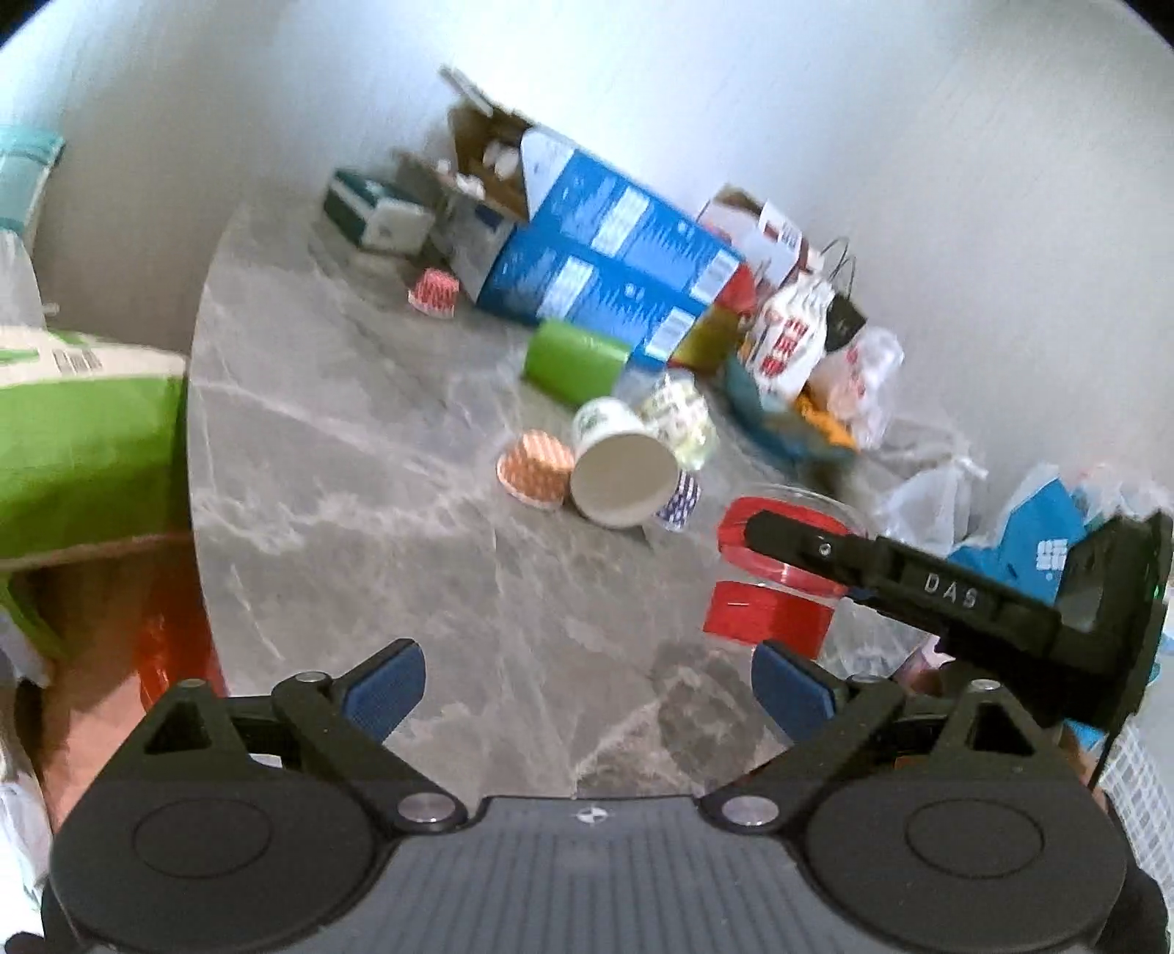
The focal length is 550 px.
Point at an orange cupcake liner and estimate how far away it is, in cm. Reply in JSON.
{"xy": [535, 466], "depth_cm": 33.1}
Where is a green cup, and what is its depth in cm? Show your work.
Position in the image: (577, 360)
Edges: (527, 350), (615, 381)
Apparent size = sqrt((615 - 527)^2 + (381 - 350)^2) = 93 px
Actual size ≈ 8.1 cm
Depth = focal length * actual size / apparent size = 550 * 8.1 / 93 = 47.9 cm
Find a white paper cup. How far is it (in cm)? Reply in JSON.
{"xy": [621, 470], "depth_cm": 34.7}
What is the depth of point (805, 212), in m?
0.98
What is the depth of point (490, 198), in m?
0.51
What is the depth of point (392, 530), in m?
0.26
